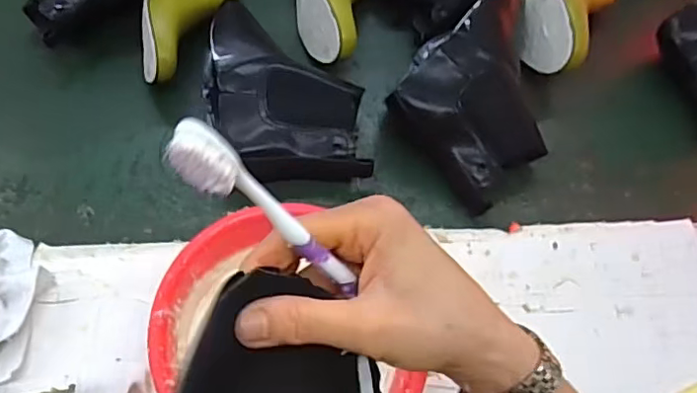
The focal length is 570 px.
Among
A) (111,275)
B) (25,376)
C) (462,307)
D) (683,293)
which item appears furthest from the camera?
(683,293)

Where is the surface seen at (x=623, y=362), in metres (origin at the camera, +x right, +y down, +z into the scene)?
(0.216, 0.134, 0.492)

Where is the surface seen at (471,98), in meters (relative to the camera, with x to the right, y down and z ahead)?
(0.115, -0.095, 0.574)

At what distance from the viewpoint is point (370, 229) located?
27.2 centimetres

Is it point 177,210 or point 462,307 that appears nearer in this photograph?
point 462,307

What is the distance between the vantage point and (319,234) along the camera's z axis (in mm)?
277

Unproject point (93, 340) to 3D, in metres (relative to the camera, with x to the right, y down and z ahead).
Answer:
(-0.211, 0.119, 0.441)

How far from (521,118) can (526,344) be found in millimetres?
350

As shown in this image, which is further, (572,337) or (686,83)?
(686,83)

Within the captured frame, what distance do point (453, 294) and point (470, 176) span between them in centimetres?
31.7

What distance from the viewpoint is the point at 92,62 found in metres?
0.635

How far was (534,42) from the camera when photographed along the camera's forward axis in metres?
0.668

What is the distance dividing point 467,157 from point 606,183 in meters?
0.155

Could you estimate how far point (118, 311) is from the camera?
454mm

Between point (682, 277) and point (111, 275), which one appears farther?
point (682, 277)

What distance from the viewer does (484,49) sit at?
1.968 ft

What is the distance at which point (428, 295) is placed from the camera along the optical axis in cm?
26.2

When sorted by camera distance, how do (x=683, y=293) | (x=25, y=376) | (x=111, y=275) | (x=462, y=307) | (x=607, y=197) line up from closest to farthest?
(x=462, y=307) < (x=25, y=376) < (x=111, y=275) < (x=683, y=293) < (x=607, y=197)

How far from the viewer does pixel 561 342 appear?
1.626 ft

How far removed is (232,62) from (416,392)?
36.0 cm

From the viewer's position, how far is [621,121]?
0.646 meters

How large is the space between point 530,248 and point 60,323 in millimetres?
413

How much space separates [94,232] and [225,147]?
14.47 inches
